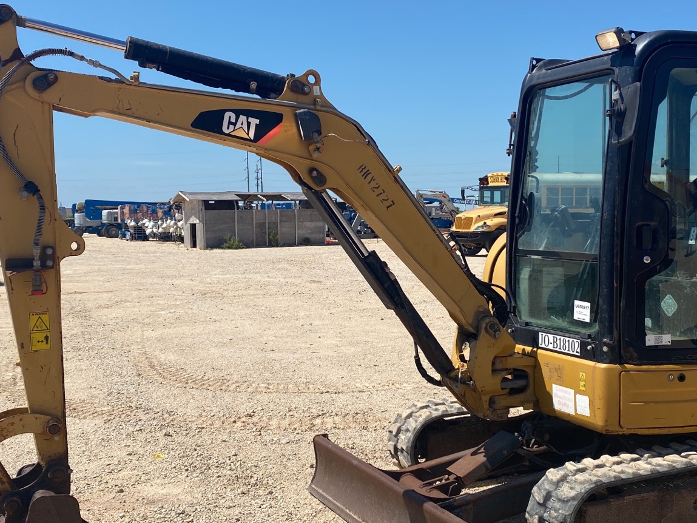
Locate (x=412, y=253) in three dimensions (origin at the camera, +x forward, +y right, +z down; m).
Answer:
(5.11, 0.39, -0.05)

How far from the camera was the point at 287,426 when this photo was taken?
790cm

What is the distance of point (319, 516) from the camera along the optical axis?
5.69 meters

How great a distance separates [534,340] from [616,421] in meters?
0.81

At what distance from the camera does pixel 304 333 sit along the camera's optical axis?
13083 millimetres

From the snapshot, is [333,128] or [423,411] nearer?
[333,128]

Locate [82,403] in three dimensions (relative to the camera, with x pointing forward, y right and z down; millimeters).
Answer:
(8906, -2705, 1449)

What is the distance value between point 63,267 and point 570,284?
929 inches

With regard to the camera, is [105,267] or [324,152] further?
[105,267]

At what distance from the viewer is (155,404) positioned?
8.79 metres

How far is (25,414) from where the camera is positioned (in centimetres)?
443

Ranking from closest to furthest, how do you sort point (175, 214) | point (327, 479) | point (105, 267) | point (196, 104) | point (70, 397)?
point (196, 104), point (327, 479), point (70, 397), point (105, 267), point (175, 214)

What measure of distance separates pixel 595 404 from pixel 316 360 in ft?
20.7

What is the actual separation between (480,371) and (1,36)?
3.28 meters

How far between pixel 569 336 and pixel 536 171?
117 centimetres

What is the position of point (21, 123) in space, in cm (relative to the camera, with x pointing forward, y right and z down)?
(439, -163, -69)

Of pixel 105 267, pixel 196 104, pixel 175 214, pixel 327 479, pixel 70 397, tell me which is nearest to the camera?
pixel 196 104

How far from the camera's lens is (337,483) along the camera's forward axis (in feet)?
19.0

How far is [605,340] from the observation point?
16.0 feet

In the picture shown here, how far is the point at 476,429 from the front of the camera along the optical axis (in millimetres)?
6376

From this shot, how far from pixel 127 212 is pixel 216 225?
25.1 metres

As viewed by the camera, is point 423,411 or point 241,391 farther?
point 241,391

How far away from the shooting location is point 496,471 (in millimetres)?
5838
